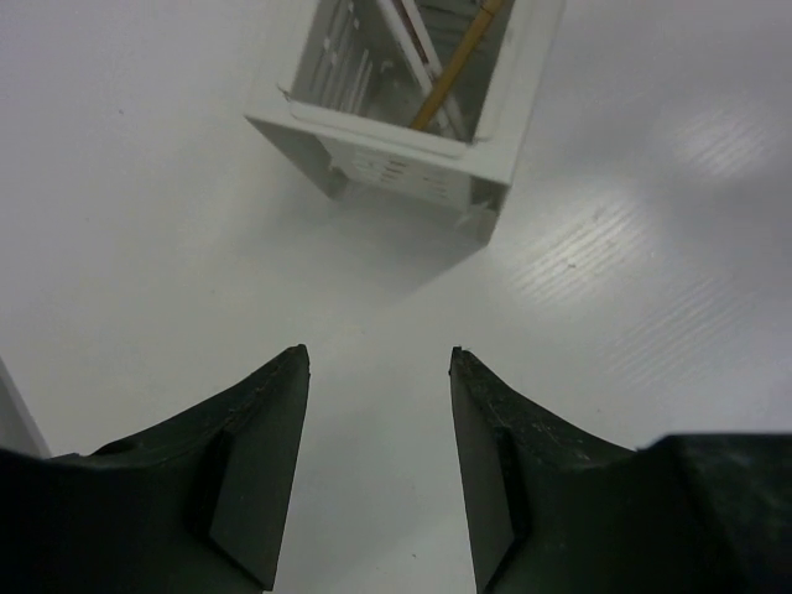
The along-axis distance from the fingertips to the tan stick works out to 13 centimetres.
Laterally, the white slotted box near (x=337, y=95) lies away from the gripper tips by 2 centimetres left.
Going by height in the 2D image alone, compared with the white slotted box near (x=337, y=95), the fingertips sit lower.
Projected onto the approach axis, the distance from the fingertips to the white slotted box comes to 14 centimetres.
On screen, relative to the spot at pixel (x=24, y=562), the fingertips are higher.
